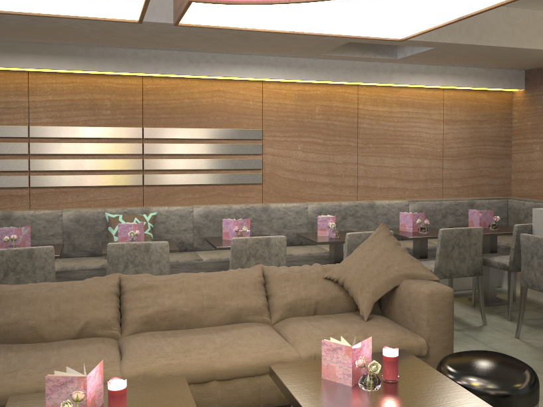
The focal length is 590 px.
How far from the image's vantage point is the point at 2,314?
291cm

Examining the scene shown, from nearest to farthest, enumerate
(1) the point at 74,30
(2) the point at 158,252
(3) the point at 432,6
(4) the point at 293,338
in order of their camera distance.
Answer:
(3) the point at 432,6, (4) the point at 293,338, (2) the point at 158,252, (1) the point at 74,30

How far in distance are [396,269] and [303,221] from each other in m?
2.20

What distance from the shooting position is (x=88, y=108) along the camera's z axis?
16.4 feet

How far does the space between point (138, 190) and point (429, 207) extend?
2793 mm

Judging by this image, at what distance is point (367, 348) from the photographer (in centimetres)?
243

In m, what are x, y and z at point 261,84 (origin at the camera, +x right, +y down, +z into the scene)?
(-0.10, -1.10, 5.38)

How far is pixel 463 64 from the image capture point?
5.60 m

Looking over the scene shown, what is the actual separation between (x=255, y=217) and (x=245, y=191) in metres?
0.29

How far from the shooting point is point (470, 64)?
555 cm

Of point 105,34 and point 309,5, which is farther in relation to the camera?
point 105,34

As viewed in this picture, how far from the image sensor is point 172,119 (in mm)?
5192

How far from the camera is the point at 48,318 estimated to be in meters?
2.95

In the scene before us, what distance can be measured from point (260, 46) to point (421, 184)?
2298 millimetres

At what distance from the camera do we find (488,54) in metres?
5.00

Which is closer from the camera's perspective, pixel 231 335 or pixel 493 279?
pixel 231 335

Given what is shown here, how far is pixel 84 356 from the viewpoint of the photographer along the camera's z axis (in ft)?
9.05

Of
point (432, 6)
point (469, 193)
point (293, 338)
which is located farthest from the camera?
point (469, 193)

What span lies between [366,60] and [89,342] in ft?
11.8

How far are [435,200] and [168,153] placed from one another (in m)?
2.65

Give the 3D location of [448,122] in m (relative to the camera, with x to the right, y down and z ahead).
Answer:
(1.83, -0.83, 5.97)

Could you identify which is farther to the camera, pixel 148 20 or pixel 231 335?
pixel 148 20

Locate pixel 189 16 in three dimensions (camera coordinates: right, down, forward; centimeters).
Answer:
(-35, -79, 247)
